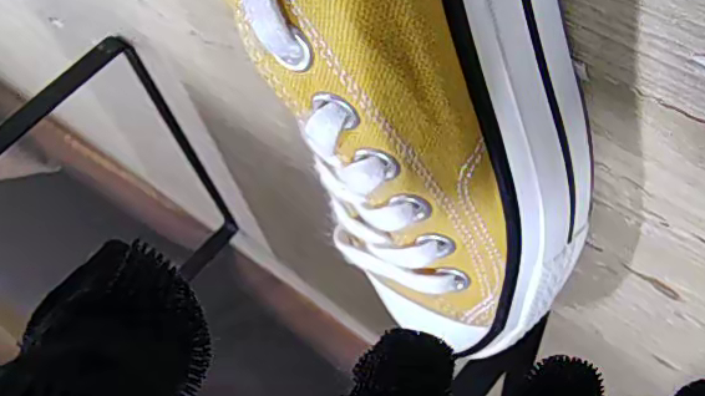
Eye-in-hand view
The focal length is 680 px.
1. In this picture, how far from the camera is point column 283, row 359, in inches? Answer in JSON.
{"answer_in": 22.0}
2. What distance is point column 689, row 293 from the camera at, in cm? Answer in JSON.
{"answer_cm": 20.1}
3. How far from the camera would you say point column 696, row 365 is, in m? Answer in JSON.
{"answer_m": 0.227}
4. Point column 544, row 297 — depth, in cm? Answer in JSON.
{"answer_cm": 20.6}
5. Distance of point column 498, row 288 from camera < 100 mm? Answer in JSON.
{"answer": false}
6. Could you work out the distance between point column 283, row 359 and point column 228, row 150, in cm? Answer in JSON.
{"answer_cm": 20.4}
